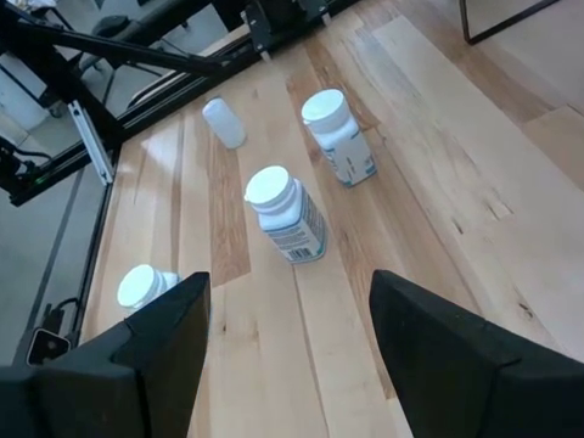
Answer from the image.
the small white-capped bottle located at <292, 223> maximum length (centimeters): 9
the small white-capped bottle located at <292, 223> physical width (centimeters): 5
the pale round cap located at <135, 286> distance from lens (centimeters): 33
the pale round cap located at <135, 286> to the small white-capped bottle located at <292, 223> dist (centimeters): 14
